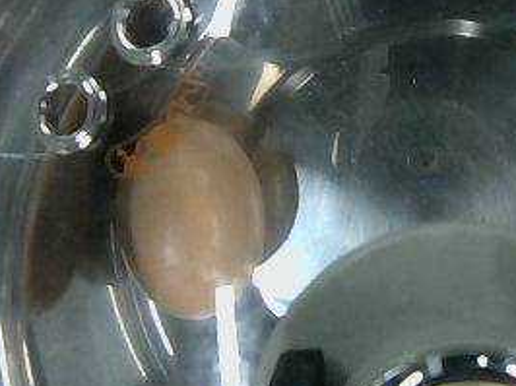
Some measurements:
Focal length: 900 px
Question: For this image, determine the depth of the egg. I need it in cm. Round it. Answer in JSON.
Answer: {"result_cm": 25}

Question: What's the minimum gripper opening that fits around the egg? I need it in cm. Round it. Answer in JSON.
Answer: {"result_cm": 4}

